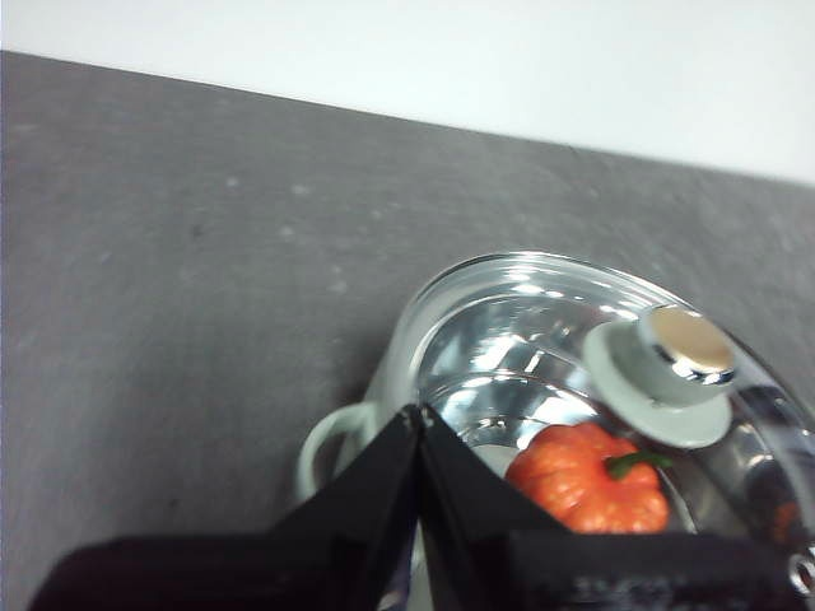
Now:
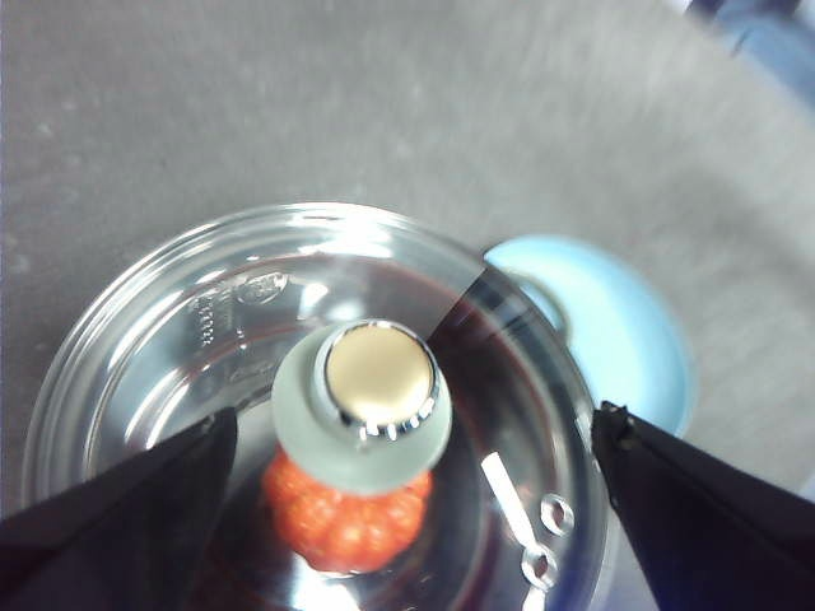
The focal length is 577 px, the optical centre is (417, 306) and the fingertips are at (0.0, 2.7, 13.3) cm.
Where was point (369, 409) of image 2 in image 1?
[683, 357]
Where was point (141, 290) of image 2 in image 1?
[473, 275]
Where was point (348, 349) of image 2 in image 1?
[667, 316]
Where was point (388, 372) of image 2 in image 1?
[698, 341]
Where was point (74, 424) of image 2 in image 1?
[413, 341]
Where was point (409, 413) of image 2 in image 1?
[715, 372]
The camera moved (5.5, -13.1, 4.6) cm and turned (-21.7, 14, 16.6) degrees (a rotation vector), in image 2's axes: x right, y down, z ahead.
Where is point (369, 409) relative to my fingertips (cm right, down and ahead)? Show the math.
In image 1: (683, 357)
Lens distortion: small
Without the rotation = (683, 357) rotated by (21.7, -14, -16.6) degrees = (509, 82)
Disparity in y = 82 - 409 = -327 px
Pixels from centre = 82 - 306 = -224 px
Depth = (focal length · move down - pixels from centre · move ahead) / disparity = (577 · (-13.1) - (-224) · 4.6) / (-327) = (-7558.7 - (-1030.4)) / (-327) = -6528.3 / (-327) = 20.0 cm
Right of the camera = (x - centre x) · depth / focal length = (369 - 417) · 20.0 / 577 = -1.7 cm
Down from the camera = (y - centre y) · depth / focal length = (409 - 306) · 20.0 / 577 = 3.6 cm
From the fingertips = (right, down, depth) - fingertips = (-1.7, 3.6, 20.0) - (0.0, 2.7, 13.3) = (-1.7, 0.9, 6.7) cm
Between the fingers? no
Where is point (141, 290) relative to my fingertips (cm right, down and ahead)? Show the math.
In image 1: (473, 275)
Lens distortion: small
Without the rotation = (473, 275) rotated by (21.7, -14, -16.6) degrees = (283, 45)
Disparity in y = 45 - 290 = -245 px
Pixels from centre = 45 - 306 = -261 px
Depth = (focal length · move down - pixels from centre · move ahead) / disparity = (577 · (-13.1) - (-261) · 4.6) / (-245) = (-7558.7 - (-1200.6)) / (-245) = -6358.1 / (-245) = 26.0 cm
Right of the camera = (x - centre x) · depth / focal length = (141 - 417) · 26.0 / 577 = -12.4 cm
Down from the camera = (y - centre y) · depth / focal length = (290 - 306) · 26.0 / 577 = -0.7 cm
From the fingertips = (right, down, depth) - fingertips = (-12.4, -0.7, 26.0) - (0.0, 2.7, 13.3) = (-12.4, -3.4, 12.7) cm
Between the fingers? no
